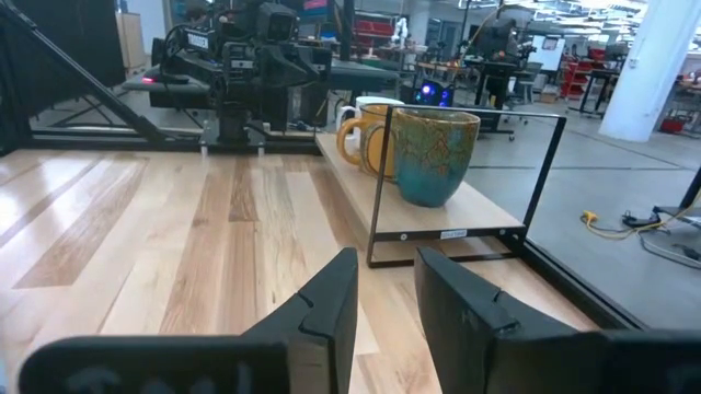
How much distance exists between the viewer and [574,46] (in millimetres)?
5040

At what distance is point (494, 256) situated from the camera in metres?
0.452

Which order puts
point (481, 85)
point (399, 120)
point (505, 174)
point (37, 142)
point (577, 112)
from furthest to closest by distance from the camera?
1. point (577, 112)
2. point (481, 85)
3. point (505, 174)
4. point (37, 142)
5. point (399, 120)

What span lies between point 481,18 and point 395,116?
511.6 cm

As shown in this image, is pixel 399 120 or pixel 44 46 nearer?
pixel 399 120

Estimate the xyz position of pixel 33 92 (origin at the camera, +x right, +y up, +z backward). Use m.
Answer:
(-0.553, 0.185, -0.612)

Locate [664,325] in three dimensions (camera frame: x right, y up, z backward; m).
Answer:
(1.528, -0.620, -1.721)

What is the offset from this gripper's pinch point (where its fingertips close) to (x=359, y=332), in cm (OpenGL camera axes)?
(-0.3, -9.9, -20.4)

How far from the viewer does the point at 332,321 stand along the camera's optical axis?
63 millimetres

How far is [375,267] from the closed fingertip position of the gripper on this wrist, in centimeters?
30.3

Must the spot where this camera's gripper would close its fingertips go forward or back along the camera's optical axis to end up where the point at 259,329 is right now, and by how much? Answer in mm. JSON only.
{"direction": "back", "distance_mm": 48}

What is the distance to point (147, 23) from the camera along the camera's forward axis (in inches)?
177.61

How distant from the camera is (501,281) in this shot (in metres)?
0.405

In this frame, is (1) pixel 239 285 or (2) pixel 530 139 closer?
(1) pixel 239 285

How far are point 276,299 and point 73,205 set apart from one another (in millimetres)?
329

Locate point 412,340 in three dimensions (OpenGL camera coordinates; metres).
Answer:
(0.053, -0.124, -0.310)

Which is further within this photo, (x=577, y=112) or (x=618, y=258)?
(x=577, y=112)

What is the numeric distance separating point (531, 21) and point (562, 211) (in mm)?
3145

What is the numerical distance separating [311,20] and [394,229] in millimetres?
822

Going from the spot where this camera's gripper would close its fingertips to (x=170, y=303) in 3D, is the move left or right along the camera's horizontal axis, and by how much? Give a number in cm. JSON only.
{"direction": "left", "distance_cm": 17.5}

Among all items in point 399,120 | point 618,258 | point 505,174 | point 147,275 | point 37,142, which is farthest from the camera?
point 505,174

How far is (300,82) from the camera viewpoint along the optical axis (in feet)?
1.756

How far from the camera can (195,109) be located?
1.007m

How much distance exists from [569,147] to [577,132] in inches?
23.95

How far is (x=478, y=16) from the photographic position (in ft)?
15.387

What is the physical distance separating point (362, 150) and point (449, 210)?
15.2cm

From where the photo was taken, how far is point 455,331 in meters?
0.074
